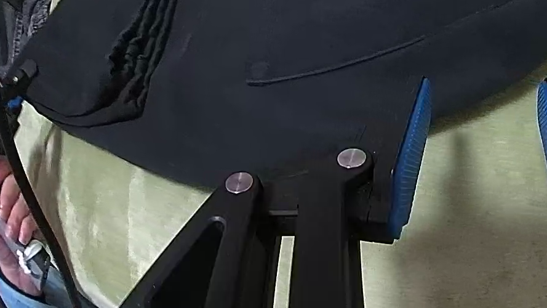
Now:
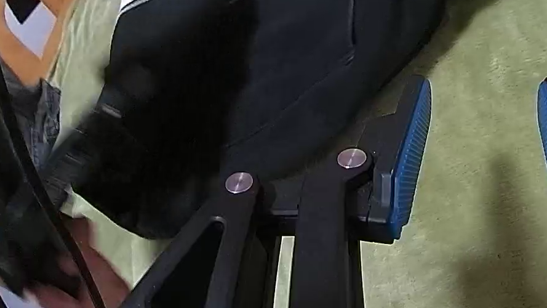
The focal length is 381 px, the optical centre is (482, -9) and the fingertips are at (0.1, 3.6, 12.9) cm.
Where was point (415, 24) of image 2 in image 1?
out of view
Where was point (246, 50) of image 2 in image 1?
out of view
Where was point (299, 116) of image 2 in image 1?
[459, 45]
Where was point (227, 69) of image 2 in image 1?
out of view
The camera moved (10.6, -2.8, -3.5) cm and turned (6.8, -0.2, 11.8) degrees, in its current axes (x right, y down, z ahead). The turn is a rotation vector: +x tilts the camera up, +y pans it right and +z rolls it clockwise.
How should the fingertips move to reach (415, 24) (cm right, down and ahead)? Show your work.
Match in image 1: out of view, so can't triangulate
Depth ≈ 20.9 cm
Right of the camera ≈ -3.8 cm
Down from the camera ≈ 1.9 cm
Offset = (right, down, depth) - fingertips = (-3.8, 1.9, 20.9) - (0.1, 3.6, 12.9) = (-3.9, -1.7, 8.0) cm
Would the fingertips close on that exact spot? no
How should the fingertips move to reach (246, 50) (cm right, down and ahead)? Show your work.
Match in image 1: out of view, so can't triangulate
Depth ≈ 25.0 cm
Right of the camera ≈ -18.2 cm
Down from the camera ≈ 4.6 cm
Offset = (right, down, depth) - fingertips = (-18.2, 4.6, 25.0) - (0.1, 3.6, 12.9) = (-18.3, 1.0, 12.1) cm
Would the fingertips close on that exact spot? no
